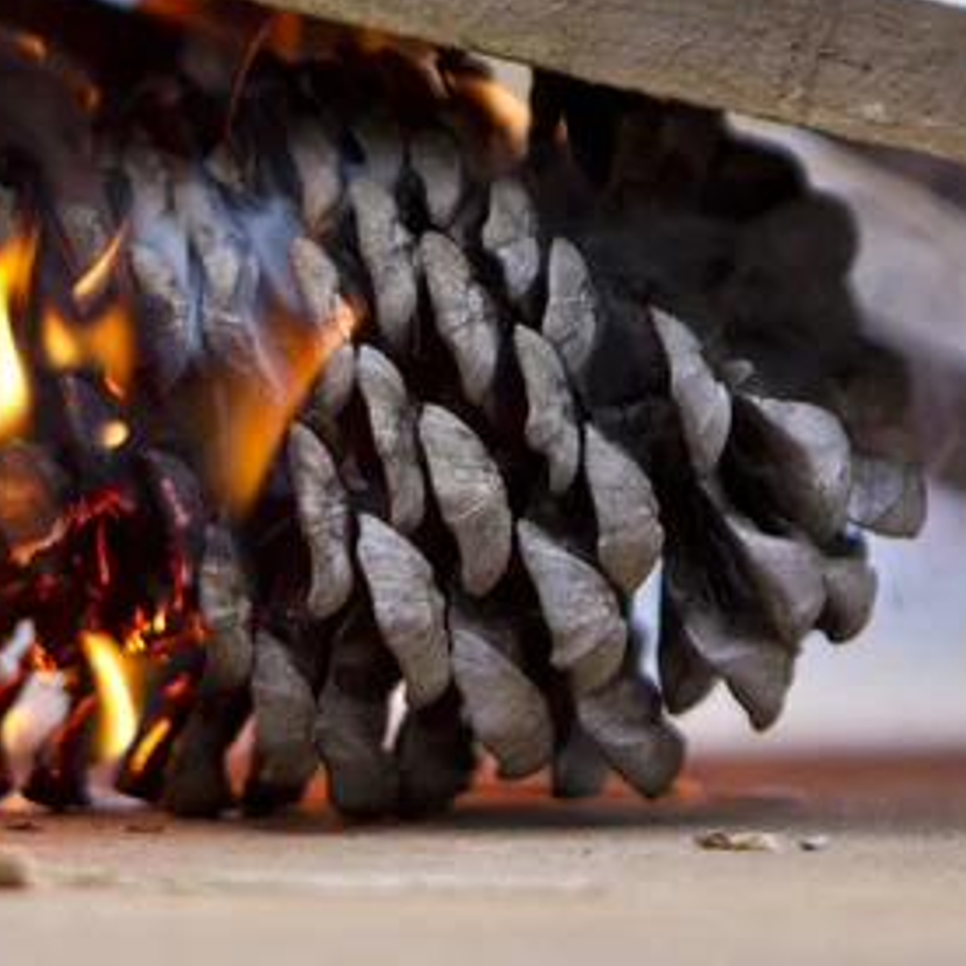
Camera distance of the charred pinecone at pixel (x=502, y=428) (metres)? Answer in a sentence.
Seen from the camera, the charred pinecone at pixel (x=502, y=428) lies at a depth of 0.342 metres.
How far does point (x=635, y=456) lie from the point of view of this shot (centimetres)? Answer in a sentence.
In camera coordinates, point (x=635, y=456) has a depth of 34.7 centimetres.
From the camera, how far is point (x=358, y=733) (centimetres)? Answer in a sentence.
The estimated depth of point (x=358, y=733) from the camera is 34.8 centimetres.
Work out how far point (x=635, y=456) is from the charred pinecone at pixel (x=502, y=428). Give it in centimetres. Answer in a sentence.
The real-world distance between point (x=635, y=456) and the charred pinecone at pixel (x=502, y=428) is approximately 1.4 centimetres.
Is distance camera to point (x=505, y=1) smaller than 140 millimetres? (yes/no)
No.
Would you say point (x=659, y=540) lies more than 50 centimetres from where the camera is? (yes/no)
No.
